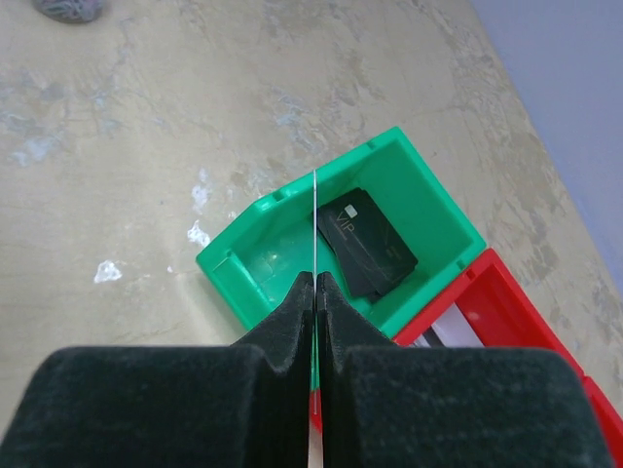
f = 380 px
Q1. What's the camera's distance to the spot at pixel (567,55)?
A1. approximately 18.0 in

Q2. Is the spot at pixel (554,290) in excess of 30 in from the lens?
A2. no

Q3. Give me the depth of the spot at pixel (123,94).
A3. approximately 12.6 in

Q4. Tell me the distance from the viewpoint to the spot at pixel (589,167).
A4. approximately 18.2 in

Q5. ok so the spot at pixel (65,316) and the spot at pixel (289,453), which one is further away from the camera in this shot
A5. the spot at pixel (65,316)

